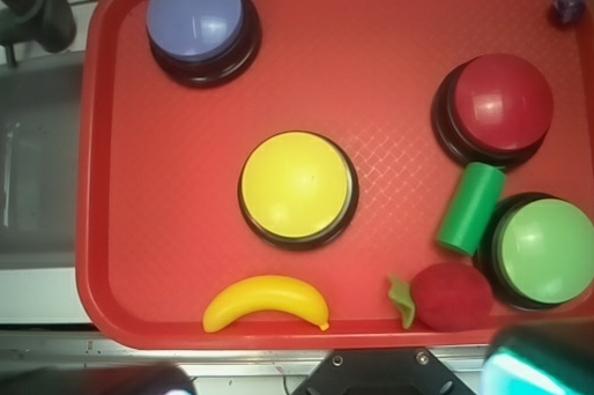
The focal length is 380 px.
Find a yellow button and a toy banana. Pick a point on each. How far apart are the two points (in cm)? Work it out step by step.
Yellow button: at (297, 186), depth ≈ 24.8 cm
Toy banana: at (265, 302), depth ≈ 25.9 cm
Gap in the image plane ≈ 8.0 cm
Depth gap = 25.9 − 24.8 = 1.1 cm
Total distance = √(gap in the image plane² + depth gap²) = √(8.0² + 1.1²) = 8.1 cm
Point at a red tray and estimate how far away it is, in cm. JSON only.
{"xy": [378, 13], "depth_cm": 29.2}
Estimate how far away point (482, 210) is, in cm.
26.3
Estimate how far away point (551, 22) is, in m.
0.296
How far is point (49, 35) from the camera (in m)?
0.275
